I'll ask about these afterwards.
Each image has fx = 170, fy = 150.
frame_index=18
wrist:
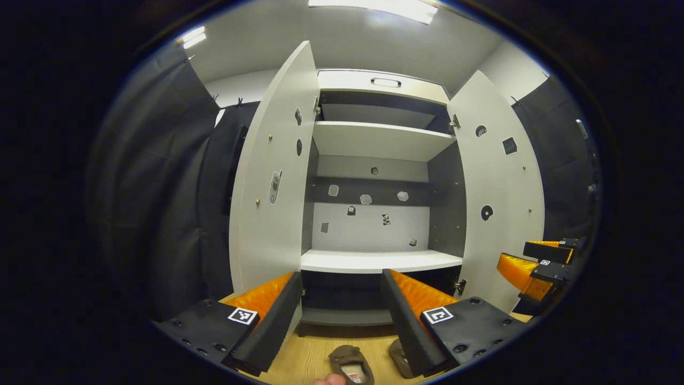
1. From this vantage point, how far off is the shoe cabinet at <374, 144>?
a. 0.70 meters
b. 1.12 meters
a.
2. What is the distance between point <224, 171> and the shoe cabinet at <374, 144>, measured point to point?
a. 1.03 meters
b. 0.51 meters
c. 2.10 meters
a.
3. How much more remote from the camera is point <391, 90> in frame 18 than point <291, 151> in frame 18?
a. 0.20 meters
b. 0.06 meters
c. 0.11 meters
a.
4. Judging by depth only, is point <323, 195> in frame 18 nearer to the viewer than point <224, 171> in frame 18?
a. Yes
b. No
a.
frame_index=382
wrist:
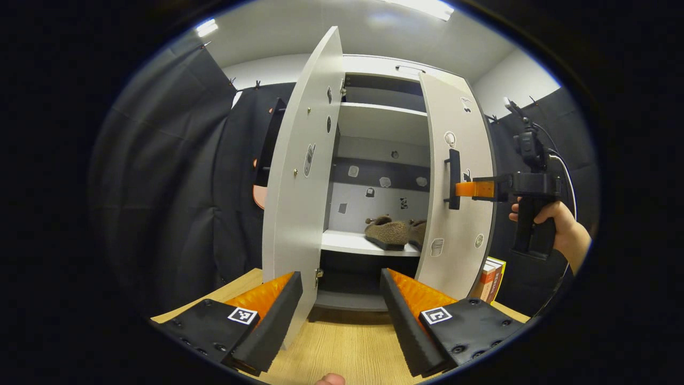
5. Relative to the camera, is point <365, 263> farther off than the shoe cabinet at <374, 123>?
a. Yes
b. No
a.
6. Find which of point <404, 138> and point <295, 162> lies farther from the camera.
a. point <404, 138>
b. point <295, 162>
a.
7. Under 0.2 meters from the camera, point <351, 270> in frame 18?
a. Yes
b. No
b.
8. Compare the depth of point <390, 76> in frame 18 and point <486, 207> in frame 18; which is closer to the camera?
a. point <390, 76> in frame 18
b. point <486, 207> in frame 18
b.
